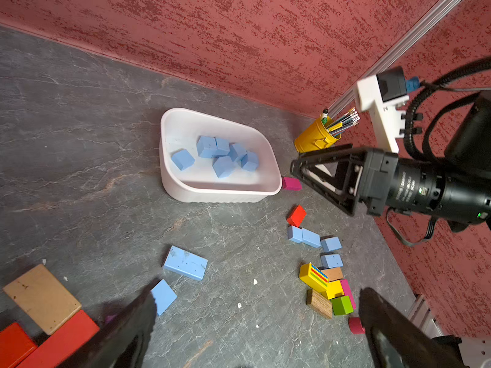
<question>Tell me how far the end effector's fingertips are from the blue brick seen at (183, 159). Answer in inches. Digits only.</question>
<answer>13.2</answer>
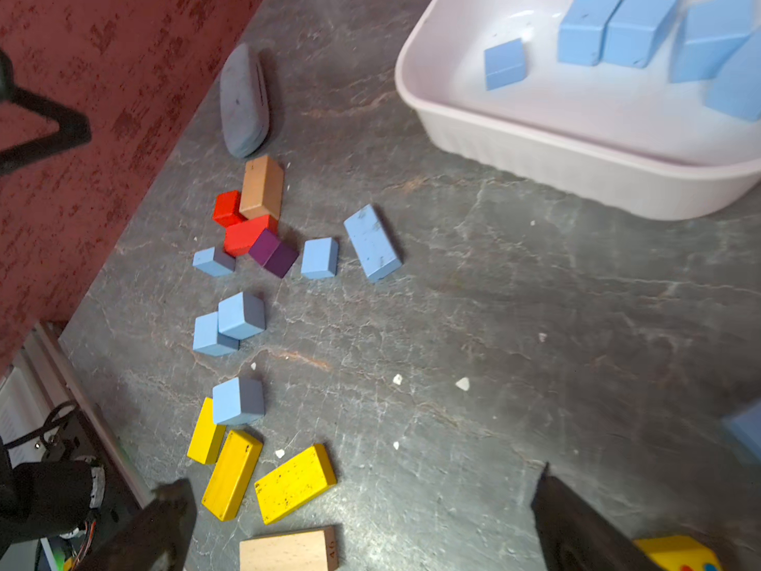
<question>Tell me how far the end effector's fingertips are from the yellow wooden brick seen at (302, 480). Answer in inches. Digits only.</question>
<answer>7.1</answer>
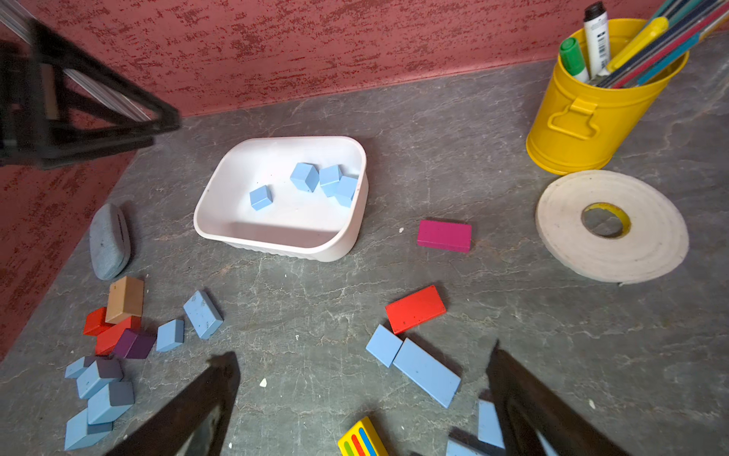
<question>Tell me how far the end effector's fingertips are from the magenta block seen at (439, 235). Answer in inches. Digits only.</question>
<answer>9.3</answer>
